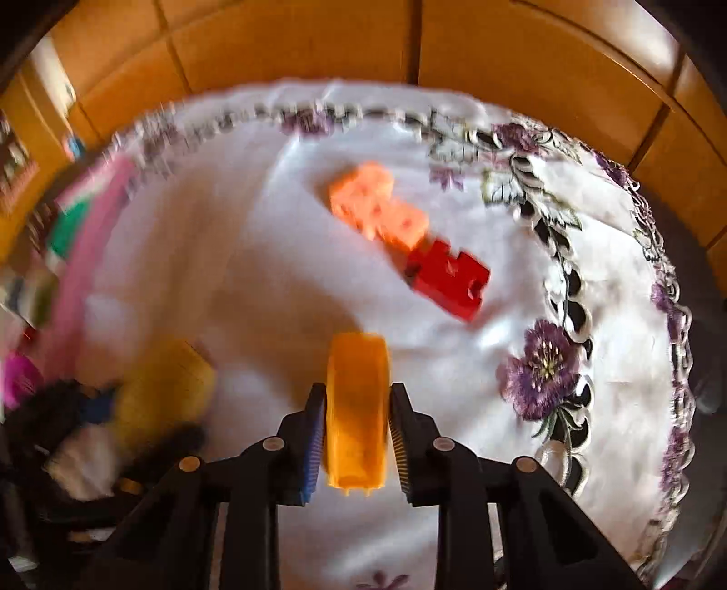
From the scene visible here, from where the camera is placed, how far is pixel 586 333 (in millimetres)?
135

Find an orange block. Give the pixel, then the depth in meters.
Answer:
(357, 407), 0.101 meters

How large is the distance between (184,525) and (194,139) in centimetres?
34.2

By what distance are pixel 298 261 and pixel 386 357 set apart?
83 mm

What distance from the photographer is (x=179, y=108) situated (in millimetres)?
287

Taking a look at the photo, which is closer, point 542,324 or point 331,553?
point 331,553

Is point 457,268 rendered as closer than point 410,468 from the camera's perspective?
No

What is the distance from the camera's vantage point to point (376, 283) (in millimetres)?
154

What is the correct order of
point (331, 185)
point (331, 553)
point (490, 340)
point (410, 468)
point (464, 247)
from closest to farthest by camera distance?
point (410, 468) < point (331, 553) < point (490, 340) < point (464, 247) < point (331, 185)

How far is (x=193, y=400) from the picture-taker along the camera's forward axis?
4.60 inches

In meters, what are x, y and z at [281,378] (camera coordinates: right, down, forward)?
(-0.038, 0.031, 0.135)

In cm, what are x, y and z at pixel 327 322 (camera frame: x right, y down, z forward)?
(-1.6, 0.2, 14.6)

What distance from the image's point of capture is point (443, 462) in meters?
0.073

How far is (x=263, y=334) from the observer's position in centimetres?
14.4

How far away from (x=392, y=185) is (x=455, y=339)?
104 millimetres

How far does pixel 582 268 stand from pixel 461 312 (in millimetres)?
116

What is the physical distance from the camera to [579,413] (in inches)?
4.59

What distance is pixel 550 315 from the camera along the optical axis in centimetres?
14.1
